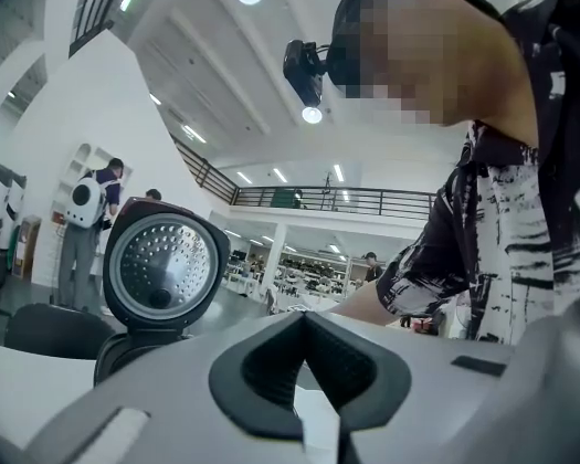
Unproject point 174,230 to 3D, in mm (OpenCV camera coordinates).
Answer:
(-246, -3, 318)

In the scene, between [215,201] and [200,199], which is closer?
[200,199]

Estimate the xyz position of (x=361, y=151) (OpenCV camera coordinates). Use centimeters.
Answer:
(229.8, -260.0, 480.4)

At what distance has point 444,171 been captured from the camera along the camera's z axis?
11.793 ft

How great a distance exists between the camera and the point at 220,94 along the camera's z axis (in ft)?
15.479

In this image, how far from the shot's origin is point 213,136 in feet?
22.159

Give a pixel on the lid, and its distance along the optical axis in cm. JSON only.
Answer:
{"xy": [160, 270], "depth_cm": 31.0}

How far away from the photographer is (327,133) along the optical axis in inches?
209.89

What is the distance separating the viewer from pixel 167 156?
2616 millimetres

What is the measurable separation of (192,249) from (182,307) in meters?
0.145

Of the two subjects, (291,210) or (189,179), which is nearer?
(189,179)

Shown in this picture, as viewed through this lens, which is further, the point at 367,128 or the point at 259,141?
the point at 259,141

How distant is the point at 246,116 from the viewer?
5.644 meters

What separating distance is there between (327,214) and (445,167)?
3.954 m

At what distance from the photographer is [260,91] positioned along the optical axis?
15.019 feet

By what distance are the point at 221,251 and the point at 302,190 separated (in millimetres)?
5294

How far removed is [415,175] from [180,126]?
9209 millimetres

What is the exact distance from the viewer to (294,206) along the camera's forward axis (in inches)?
208.44
